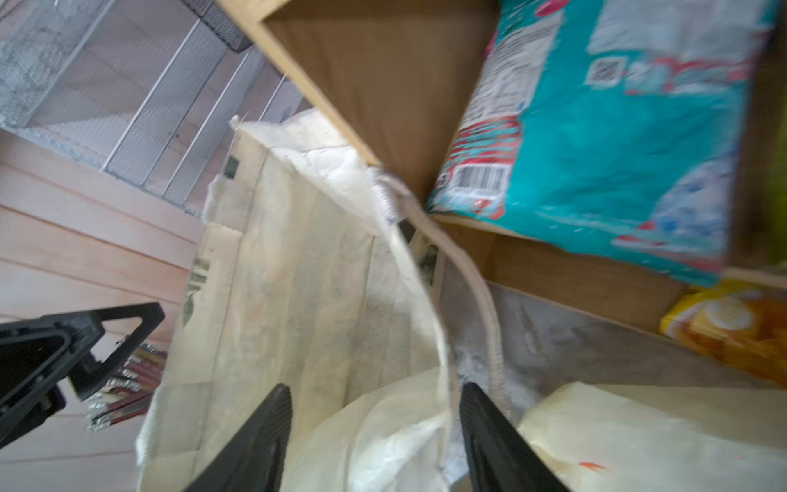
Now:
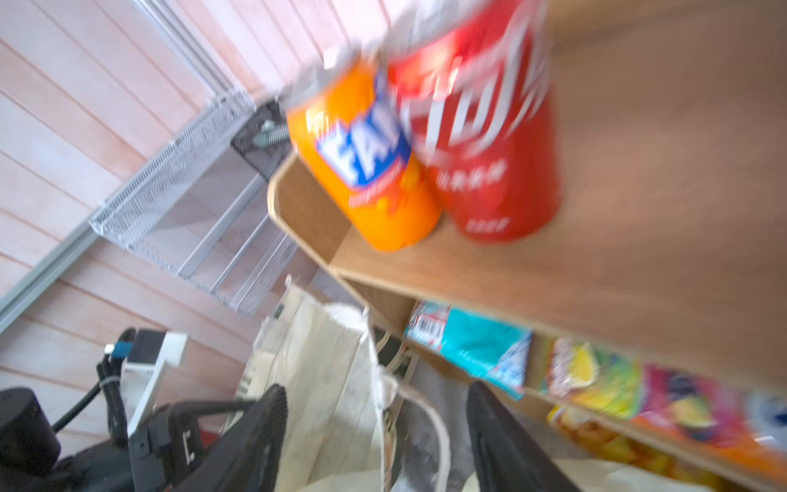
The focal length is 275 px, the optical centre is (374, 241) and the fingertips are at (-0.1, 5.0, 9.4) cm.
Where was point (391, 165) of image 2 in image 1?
out of view
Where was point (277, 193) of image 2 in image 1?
out of view
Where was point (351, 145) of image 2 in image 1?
out of view
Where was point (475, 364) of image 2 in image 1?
[584, 227]
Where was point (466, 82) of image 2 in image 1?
out of view
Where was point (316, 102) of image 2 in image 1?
out of view
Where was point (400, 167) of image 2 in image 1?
out of view
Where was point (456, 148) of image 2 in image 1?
out of view
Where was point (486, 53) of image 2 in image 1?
out of view
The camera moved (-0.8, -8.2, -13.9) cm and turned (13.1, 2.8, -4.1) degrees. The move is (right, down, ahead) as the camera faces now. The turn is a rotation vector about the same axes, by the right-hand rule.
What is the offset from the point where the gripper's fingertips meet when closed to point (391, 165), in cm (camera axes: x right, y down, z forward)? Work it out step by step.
Same point in image 1: out of view, so can't triangulate
Depth ≈ 15.3 cm
Right of the camera ≈ 0.9 cm
Down from the camera ≈ -4.0 cm
From the fingertips = (right, down, depth) - fingertips = (0.9, -4.0, 15.3) - (-0.1, 5.0, 9.4) = (1.0, -9.0, 5.9) cm
Is that point where the fingertips would close? no
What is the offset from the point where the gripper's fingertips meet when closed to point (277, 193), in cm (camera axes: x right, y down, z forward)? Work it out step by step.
Same point in image 1: out of view, so can't triangulate
Depth ≈ 20.3 cm
Right of the camera ≈ -7.2 cm
Down from the camera ≈ -3.3 cm
From the fingertips = (right, down, depth) - fingertips = (-7.2, -3.3, 20.3) - (-0.1, 5.0, 9.4) = (-7.1, -8.3, 10.9) cm
Is that point where the fingertips would close? no
